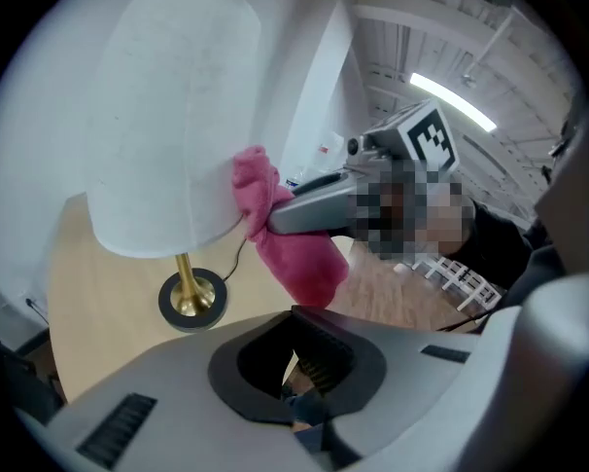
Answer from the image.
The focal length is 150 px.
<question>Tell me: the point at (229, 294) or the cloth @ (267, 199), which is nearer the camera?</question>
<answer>cloth @ (267, 199)</answer>
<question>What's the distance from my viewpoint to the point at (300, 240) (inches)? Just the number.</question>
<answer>5.6</answer>
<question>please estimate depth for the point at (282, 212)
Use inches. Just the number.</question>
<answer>5.1</answer>
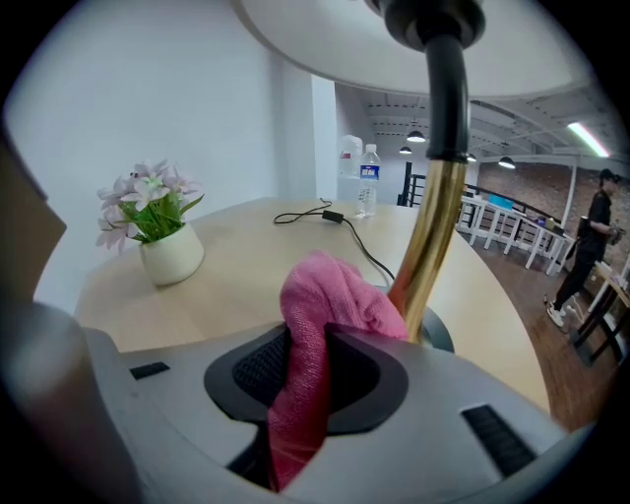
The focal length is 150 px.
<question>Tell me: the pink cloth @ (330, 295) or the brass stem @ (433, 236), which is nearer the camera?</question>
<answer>brass stem</answer>
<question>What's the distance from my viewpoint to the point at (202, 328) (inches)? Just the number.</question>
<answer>5.4</answer>
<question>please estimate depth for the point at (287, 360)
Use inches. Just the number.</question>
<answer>3.5</answer>
